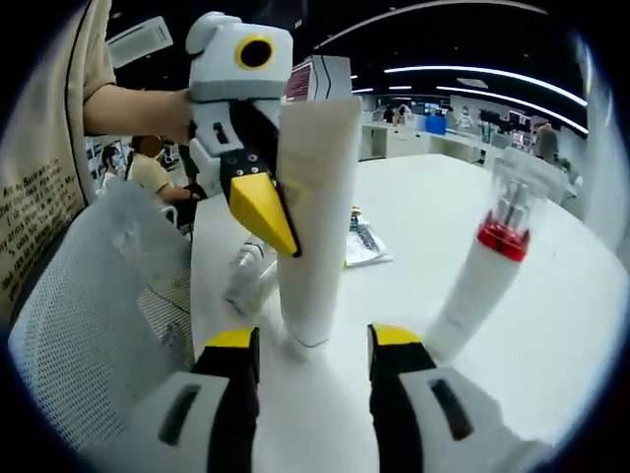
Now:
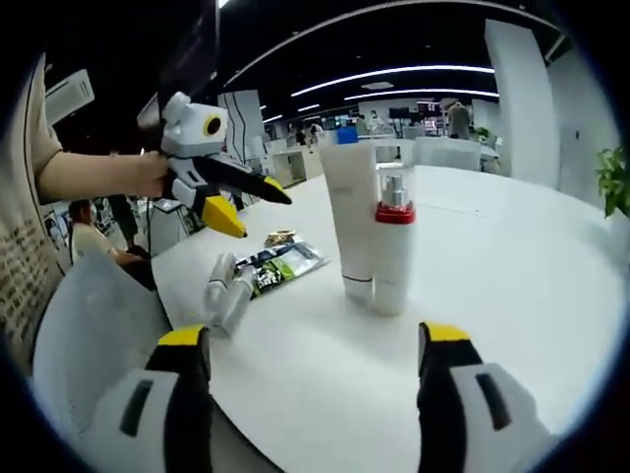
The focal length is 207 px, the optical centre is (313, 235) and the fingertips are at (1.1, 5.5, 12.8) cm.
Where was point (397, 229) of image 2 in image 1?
[498, 260]
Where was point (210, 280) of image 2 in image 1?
[246, 242]
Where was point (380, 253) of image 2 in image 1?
[467, 285]
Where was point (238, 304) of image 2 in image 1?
[265, 282]
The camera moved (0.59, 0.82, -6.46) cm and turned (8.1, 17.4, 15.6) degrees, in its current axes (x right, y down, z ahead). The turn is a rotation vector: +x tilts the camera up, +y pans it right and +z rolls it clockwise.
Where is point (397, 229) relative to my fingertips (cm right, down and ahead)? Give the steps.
Match in image 1: (498, 260)
Lens distortion: too large to triangulate
Estimated depth ≈ 17.1 cm
Right of the camera ≈ 7.3 cm
Down from the camera ≈ -0.5 cm
Offset = (right, down, depth) - fingertips = (7.3, -0.5, 17.1) - (1.1, 5.5, 12.8) = (6.2, -6.0, 4.3) cm
Between the fingers? no
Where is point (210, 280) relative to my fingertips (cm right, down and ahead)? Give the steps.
Match in image 1: (246, 242)
Lens distortion: too large to triangulate
Estimated depth ≈ 29.4 cm
Right of the camera ≈ -16.4 cm
Down from the camera ≈ 7.1 cm
Offset = (right, down, depth) - fingertips = (-16.4, 7.1, 29.4) - (1.1, 5.5, 12.8) = (-17.5, 1.6, 16.6) cm
Between the fingers? no
